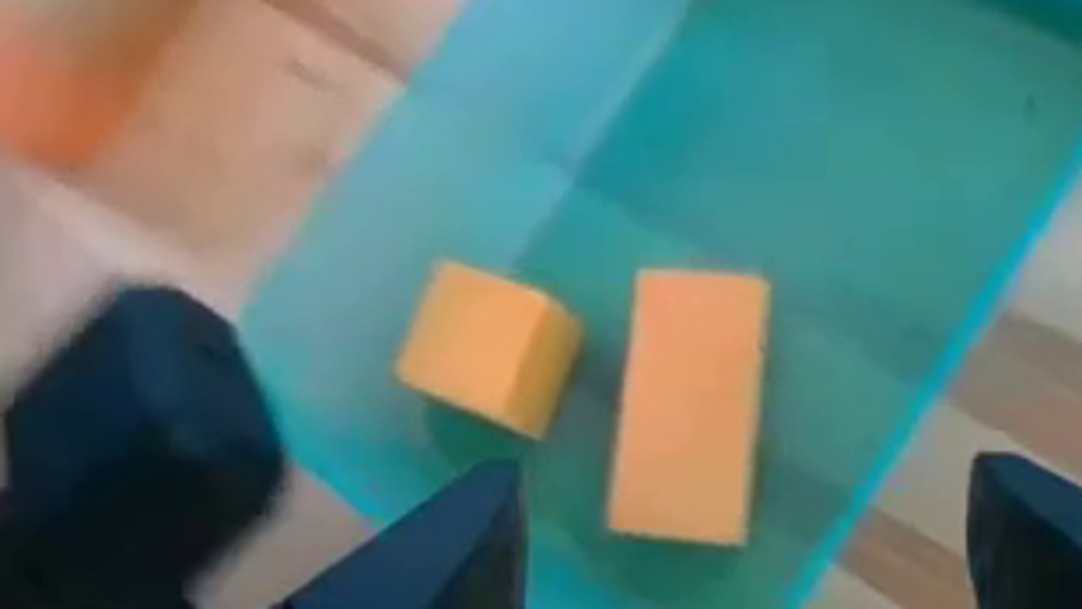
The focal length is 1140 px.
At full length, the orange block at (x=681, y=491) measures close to six centimetres.
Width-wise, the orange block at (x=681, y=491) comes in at three centimetres.
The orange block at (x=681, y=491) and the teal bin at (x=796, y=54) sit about twelve centimetres from each other.
